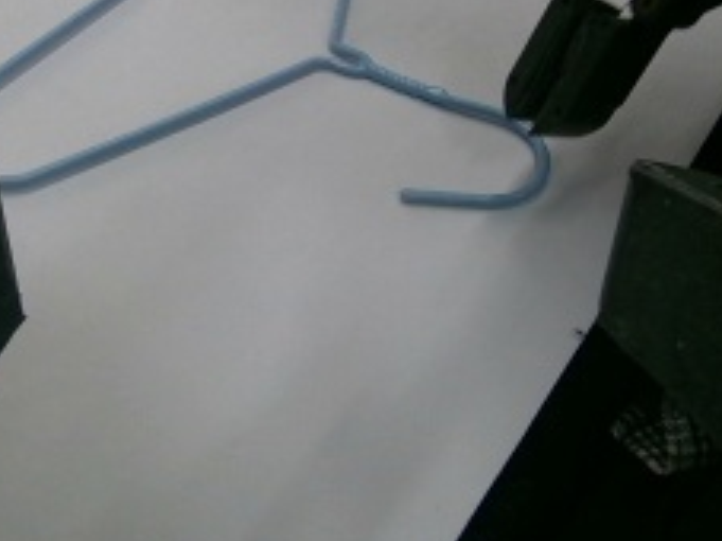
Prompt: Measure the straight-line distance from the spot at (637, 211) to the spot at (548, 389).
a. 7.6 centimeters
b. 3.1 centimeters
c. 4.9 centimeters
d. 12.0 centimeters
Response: d

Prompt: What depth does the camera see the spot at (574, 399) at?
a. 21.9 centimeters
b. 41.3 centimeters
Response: a

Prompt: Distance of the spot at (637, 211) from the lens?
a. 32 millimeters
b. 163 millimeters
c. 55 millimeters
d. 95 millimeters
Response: d

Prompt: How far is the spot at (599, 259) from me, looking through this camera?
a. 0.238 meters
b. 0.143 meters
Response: a

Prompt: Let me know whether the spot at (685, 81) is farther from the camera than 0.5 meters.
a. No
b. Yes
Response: a

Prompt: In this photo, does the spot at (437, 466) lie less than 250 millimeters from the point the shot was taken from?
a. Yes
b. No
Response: a

